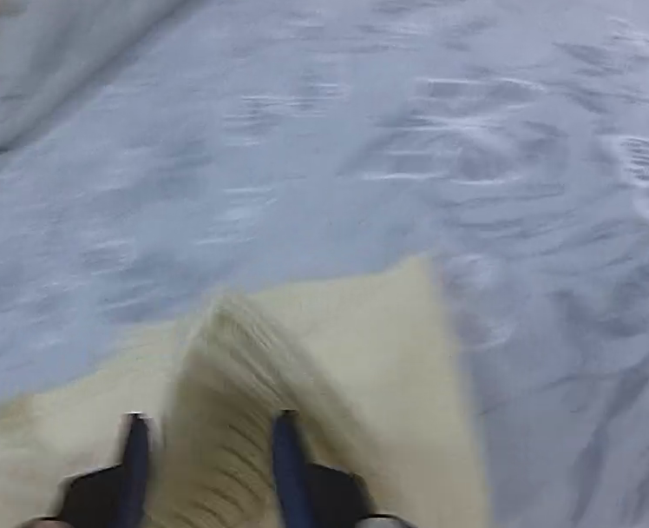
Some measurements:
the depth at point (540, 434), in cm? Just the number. 22.7
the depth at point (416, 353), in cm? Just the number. 27.8
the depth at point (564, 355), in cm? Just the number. 24.5
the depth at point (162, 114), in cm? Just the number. 67.2
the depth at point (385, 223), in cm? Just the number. 35.6
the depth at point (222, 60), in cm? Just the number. 67.8
